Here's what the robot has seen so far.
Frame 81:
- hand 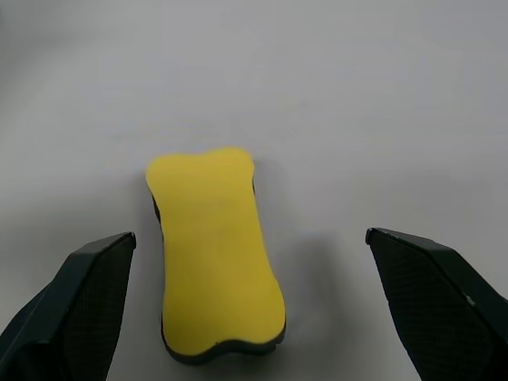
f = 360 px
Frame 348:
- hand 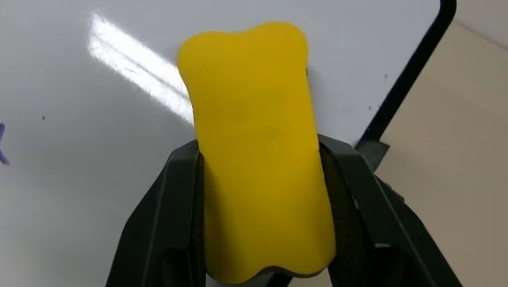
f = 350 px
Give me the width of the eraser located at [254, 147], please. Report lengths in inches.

about 1.1 inches

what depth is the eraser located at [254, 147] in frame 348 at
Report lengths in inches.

about 3.5 inches

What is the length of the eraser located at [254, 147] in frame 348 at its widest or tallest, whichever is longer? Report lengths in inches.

about 2.5 inches

